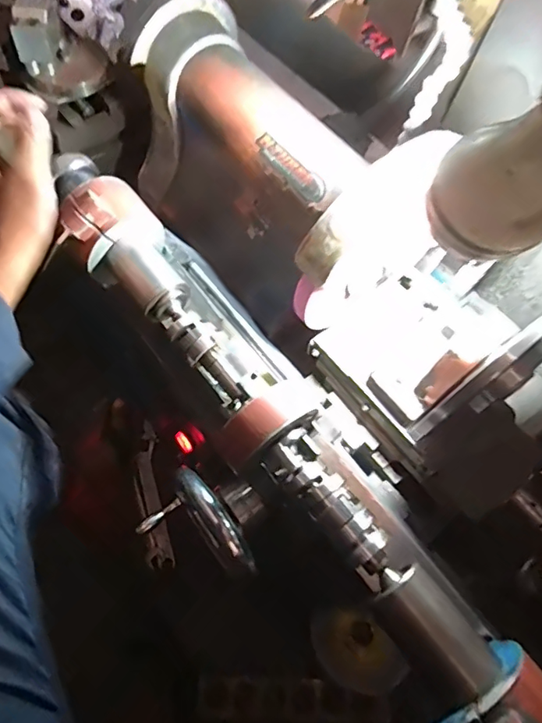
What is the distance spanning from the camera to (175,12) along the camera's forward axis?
0.53 meters

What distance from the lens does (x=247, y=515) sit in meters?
0.51

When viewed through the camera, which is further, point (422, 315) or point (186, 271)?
point (422, 315)

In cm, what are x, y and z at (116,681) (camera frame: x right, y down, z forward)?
(-24.5, 50.3, 80.3)

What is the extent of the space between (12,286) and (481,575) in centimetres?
83.1

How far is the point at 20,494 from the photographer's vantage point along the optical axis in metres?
0.48

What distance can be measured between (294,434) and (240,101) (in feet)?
1.16

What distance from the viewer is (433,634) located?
0.33 meters

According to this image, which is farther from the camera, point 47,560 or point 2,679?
point 47,560

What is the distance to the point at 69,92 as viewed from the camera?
24.68 inches

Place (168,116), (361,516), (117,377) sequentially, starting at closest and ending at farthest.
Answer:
(361,516), (168,116), (117,377)

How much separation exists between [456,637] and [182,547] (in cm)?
64.8

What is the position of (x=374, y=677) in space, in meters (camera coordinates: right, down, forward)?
(0.161, 0.497, 0.831)

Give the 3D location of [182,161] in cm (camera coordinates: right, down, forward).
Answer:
(-11.1, -24.8, 61.4)

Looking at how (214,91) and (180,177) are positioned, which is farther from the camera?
(180,177)

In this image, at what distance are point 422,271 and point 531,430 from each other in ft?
0.77

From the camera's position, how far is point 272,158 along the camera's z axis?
487 millimetres

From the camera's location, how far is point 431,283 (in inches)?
24.16

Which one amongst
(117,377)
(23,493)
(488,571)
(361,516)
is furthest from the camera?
(117,377)

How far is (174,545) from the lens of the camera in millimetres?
901

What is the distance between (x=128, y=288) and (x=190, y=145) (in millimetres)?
214

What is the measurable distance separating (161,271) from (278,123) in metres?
0.20

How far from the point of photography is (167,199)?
2.197 ft
